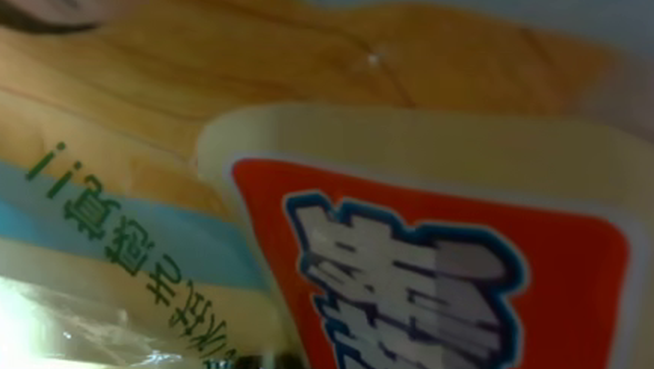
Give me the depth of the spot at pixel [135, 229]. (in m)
0.101 m
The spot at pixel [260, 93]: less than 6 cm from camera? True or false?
False
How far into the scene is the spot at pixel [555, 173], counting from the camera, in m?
0.095 m
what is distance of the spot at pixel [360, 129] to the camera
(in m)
0.092 m
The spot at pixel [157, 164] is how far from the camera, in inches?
3.9 in
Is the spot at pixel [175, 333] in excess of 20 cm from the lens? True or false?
False
